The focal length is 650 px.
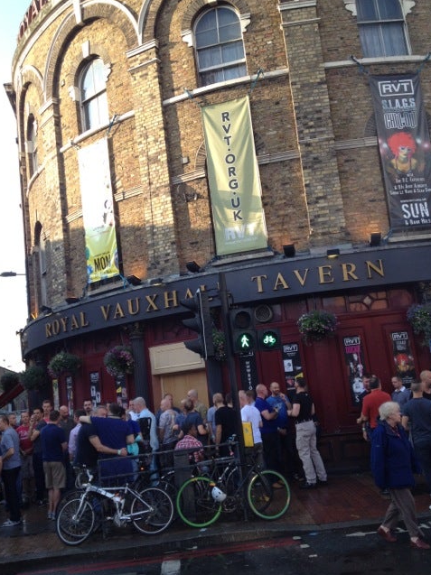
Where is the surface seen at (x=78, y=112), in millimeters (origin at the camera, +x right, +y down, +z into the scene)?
(-3748, -4785, 17702)

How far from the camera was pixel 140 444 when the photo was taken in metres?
10.9

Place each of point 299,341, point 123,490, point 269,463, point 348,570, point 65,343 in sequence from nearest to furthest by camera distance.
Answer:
point 348,570
point 123,490
point 269,463
point 299,341
point 65,343

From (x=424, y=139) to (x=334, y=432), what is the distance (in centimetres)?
680

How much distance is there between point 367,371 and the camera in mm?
13581

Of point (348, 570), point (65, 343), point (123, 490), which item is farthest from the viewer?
point (65, 343)

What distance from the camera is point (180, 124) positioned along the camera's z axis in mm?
15581

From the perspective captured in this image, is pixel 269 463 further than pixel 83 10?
No

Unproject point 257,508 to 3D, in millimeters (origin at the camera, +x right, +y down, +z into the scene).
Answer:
(577, 3002, 8809)

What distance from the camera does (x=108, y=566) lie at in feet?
24.9

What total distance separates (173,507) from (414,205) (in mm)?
8725

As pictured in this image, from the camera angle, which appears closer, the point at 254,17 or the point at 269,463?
the point at 269,463

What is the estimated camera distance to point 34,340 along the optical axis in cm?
1789

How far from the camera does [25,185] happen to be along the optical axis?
21.6 m

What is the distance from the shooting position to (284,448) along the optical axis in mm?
12456

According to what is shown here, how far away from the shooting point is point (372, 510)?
8771mm

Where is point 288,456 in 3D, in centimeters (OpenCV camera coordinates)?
(136, 315, 1208)

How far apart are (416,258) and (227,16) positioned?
7.55 m

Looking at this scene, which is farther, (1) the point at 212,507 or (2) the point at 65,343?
(2) the point at 65,343

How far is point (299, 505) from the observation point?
376 inches

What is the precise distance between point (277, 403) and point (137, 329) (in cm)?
457

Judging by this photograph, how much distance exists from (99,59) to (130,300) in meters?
7.01

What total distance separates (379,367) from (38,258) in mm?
11318
